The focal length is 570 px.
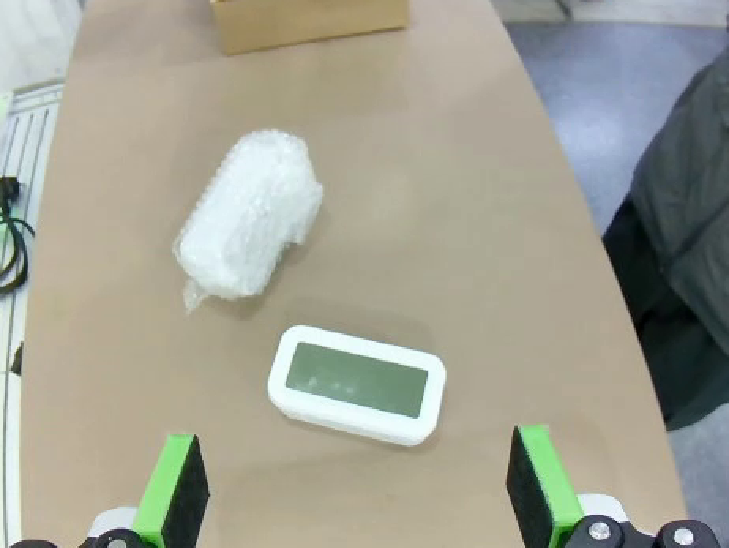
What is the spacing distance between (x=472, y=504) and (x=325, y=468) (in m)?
0.125

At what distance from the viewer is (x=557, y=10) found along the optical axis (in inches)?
84.51

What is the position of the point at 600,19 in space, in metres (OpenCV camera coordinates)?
(1.009, -1.081, 2.139)

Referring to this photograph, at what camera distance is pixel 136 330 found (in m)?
0.514

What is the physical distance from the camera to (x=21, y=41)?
5.426 feet

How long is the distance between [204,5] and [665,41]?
7.024 ft

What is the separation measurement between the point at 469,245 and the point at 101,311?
14.48 inches

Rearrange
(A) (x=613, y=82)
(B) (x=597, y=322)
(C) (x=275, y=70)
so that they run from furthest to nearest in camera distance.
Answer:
(A) (x=613, y=82) > (C) (x=275, y=70) > (B) (x=597, y=322)

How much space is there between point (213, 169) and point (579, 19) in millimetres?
2086

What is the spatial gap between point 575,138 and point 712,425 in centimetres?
101.6

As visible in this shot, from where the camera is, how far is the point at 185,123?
0.636m

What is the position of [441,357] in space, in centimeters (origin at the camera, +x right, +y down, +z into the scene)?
(6.8, 7.4, 50.1)

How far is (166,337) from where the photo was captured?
1.679ft

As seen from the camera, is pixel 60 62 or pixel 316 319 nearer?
pixel 316 319

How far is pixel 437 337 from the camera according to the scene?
0.510 metres

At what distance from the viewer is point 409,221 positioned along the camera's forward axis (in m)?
0.567

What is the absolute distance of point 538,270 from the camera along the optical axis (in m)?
0.539

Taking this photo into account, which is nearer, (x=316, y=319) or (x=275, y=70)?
(x=316, y=319)

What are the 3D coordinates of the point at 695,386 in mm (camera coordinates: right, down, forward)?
(463, 154, 700)

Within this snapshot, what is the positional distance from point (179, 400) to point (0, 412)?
32.5cm

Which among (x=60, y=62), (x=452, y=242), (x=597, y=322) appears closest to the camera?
(x=597, y=322)

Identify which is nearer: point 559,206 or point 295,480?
point 295,480

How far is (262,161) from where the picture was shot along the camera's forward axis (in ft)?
1.645
